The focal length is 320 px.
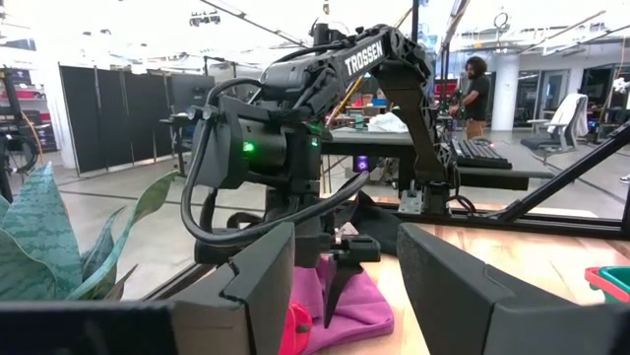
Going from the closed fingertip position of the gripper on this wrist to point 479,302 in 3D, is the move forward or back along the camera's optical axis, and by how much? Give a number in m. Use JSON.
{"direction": "back", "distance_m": 0.048}

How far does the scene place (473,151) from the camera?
41.54 inches

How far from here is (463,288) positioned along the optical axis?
0.219 ft

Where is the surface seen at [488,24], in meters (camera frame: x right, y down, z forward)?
(2.485, -2.267, 4.586)

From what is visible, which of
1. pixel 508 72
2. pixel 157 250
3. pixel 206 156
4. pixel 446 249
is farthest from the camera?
pixel 508 72

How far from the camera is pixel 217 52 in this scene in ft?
16.80

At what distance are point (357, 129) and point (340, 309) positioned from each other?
1.00m

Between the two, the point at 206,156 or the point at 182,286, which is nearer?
the point at 206,156

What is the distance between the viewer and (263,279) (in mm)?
68

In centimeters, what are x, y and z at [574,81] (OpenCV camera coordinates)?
(378.0, -145.7, 464.2)

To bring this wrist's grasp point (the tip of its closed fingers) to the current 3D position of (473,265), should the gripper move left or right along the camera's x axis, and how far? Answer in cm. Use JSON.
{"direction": "right", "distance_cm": 2.6}

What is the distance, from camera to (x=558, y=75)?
15.263ft

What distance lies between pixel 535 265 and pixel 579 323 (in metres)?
0.60

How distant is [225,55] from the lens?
513.5 cm

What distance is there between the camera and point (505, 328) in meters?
0.05

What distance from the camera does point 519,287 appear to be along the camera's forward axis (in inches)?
2.47

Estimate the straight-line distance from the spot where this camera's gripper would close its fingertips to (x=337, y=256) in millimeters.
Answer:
229

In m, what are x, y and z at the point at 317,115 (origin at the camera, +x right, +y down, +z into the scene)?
(0.000, -0.060, 0.299)

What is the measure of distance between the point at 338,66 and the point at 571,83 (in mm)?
5868

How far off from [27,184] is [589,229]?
87.8 cm

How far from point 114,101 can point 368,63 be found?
5427 millimetres

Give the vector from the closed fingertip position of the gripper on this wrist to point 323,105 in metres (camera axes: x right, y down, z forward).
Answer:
(-0.005, -0.090, 0.189)

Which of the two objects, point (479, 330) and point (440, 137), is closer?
point (479, 330)

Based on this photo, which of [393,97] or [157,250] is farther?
[157,250]

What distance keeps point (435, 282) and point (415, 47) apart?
46.0 cm

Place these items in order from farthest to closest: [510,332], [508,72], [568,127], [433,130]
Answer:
[508,72] > [568,127] > [433,130] > [510,332]

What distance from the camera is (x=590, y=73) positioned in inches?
179.99
